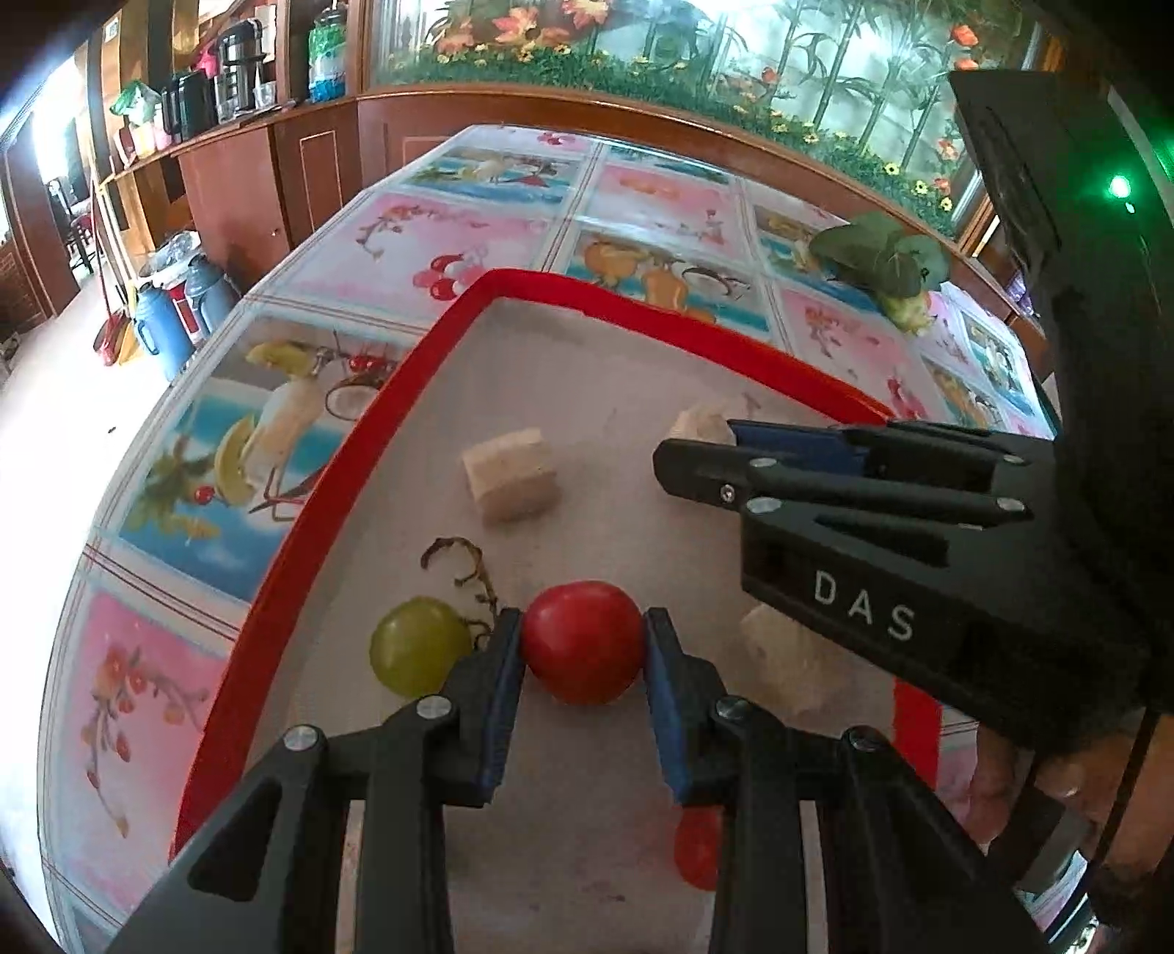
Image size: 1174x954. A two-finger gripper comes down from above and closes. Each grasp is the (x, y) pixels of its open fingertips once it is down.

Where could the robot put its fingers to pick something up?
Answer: [[418, 504], [592, 476]]

